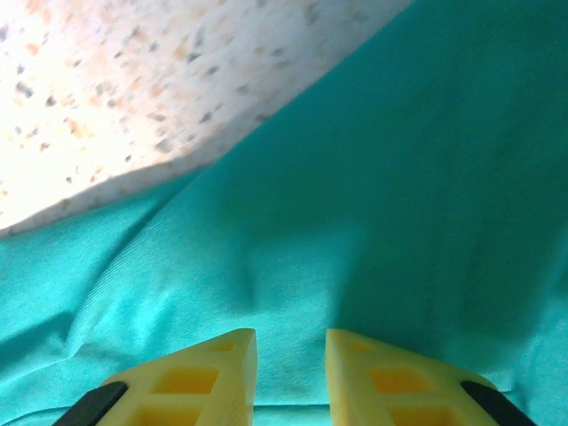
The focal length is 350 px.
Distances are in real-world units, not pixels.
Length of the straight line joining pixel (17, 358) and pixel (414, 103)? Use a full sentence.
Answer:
Going straight from pixel (17, 358) to pixel (414, 103) covers 0.160 metres.
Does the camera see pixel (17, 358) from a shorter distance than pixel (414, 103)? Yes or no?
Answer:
no
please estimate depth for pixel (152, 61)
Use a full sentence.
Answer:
The estimated depth of pixel (152, 61) from the camera is 0.077 metres.
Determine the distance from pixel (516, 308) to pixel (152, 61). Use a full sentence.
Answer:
The actual distance between pixel (516, 308) and pixel (152, 61) is close to 0.100 metres.
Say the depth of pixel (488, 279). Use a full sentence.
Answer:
Looking through the camera, pixel (488, 279) is about 0.079 metres away.
